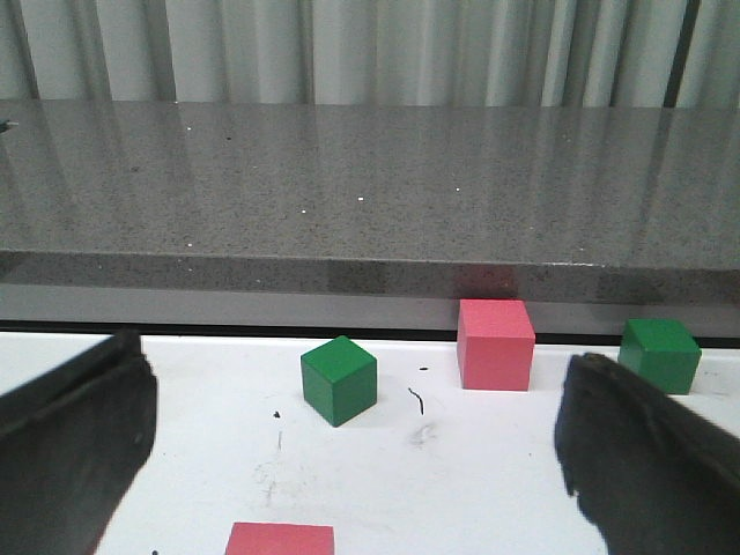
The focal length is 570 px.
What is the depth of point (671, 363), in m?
0.497
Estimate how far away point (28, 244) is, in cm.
57.6
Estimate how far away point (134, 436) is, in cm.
9.1
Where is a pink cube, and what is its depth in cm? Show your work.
Position in the image: (494, 328)
Endpoints: (496, 300), (496, 389)
Size in pixels = 389 - 300 = 89 px
True size: about 8.1 cm
Distance = focal length * true size / size in pixels = 570 * 8.1 / 89 = 51.9 cm
